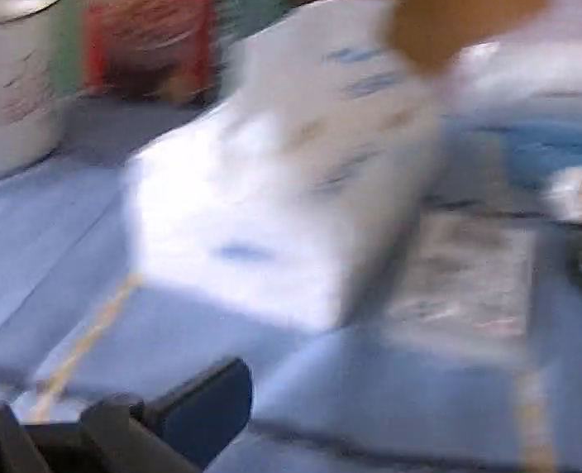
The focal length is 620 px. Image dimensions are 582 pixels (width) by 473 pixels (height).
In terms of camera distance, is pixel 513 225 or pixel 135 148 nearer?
pixel 513 225

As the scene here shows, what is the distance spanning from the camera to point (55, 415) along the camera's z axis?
0.184 metres

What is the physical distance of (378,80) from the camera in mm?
298

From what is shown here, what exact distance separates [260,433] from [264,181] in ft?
0.267

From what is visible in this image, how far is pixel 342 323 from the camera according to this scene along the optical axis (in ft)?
0.739

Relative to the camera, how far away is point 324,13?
0.252m

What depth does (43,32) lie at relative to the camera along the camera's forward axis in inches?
12.08

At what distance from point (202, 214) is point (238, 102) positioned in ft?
0.137

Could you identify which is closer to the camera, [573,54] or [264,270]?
[264,270]

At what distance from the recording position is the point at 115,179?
32.1 centimetres

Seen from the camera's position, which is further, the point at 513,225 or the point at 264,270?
the point at 513,225

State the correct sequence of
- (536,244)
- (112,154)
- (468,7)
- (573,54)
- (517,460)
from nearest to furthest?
(517,460)
(536,244)
(112,154)
(573,54)
(468,7)

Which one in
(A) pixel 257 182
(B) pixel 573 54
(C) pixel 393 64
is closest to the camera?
(A) pixel 257 182

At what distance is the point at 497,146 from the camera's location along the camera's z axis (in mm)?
384

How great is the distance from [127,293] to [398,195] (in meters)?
0.119

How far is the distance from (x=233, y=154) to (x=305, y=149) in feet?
0.094

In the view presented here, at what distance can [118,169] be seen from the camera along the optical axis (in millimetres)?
333

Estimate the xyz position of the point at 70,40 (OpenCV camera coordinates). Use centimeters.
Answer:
(-17.3, -14.2, 42.8)

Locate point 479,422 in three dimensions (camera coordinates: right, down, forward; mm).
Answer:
(59, 61, 186)

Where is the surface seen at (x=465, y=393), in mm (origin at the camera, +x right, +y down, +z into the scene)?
(57, 53, 197)

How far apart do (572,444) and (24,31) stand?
0.316 metres

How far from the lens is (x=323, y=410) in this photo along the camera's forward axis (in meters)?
0.191

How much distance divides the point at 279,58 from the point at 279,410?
122 millimetres
